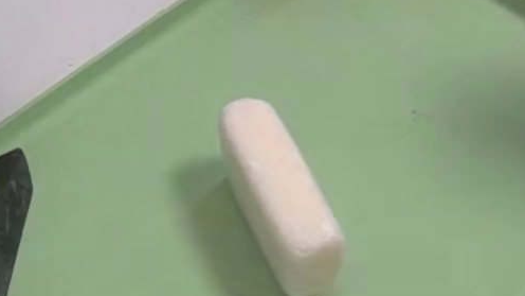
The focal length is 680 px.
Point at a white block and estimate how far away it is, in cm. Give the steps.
Location: (276, 190)
Opposite edges: (232, 103), (327, 291)
Apparent span = √((327 - 232)² + (291 - 103)²) = 211 px
Actual span ≈ 9.7 cm
Depth = focal length × actual span / apparent span = 680 × 9.7 / 211 = 31.3 cm
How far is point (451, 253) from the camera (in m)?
0.338
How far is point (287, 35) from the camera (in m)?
0.416
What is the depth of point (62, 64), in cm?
42.0
